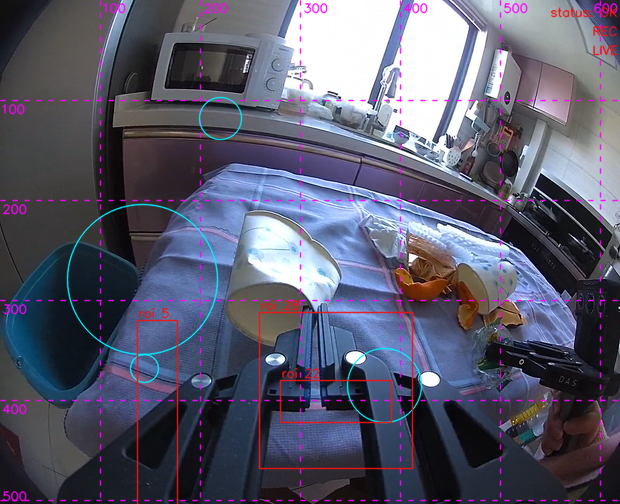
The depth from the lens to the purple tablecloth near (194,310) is 0.157 m.
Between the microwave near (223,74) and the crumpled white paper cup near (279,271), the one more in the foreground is the crumpled white paper cup.
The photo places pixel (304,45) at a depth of 0.918 m.
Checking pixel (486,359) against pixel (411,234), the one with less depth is pixel (486,359).
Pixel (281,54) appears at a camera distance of 0.589 m.
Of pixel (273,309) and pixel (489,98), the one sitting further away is pixel (489,98).
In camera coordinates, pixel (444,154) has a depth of 1.463 m.
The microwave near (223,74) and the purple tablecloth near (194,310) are 0.759 m apart.
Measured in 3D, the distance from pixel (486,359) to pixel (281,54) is 0.903 m.
